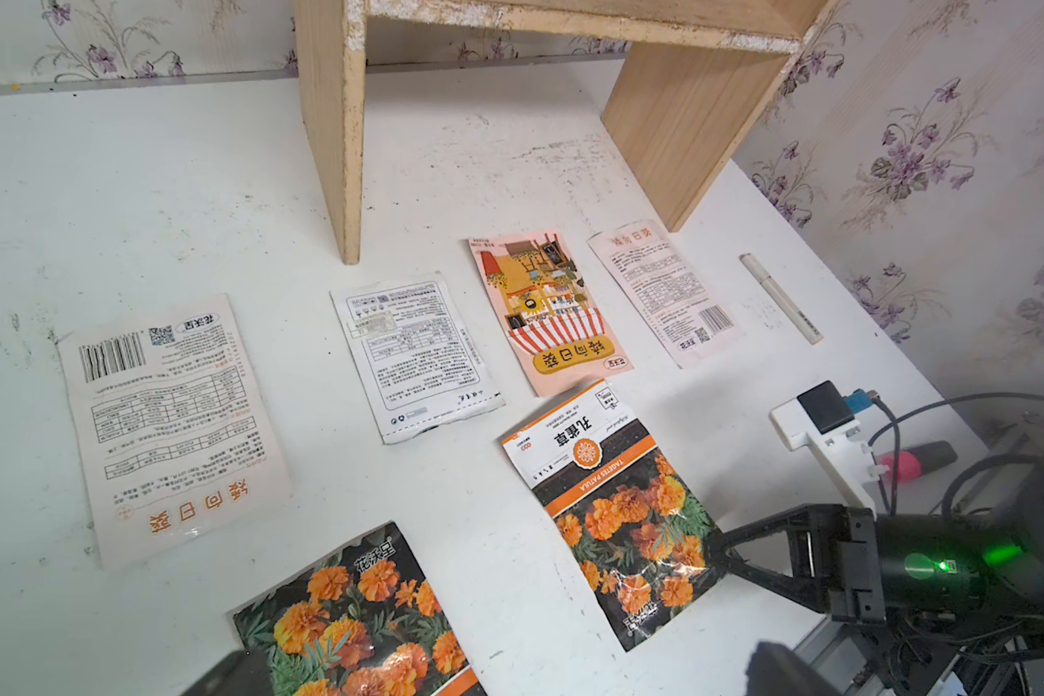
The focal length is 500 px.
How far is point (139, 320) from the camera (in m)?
0.378
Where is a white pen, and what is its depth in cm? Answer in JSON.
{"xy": [750, 261], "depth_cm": 62.1}
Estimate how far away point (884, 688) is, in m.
0.399
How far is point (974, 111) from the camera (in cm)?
57.9
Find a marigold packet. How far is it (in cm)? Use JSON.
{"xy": [631, 518], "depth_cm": 41.5}
